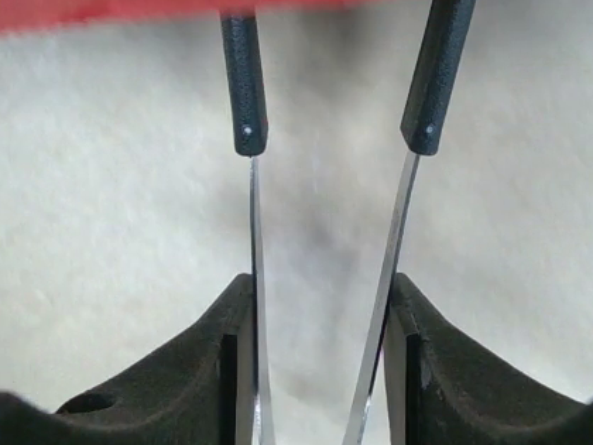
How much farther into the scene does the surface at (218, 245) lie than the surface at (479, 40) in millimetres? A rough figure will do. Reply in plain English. It's 24 millimeters deeper.
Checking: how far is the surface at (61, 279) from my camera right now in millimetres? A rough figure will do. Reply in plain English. It's roughly 174 millimeters from the lens.
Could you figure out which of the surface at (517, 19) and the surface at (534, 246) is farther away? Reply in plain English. The more distant is the surface at (534, 246).
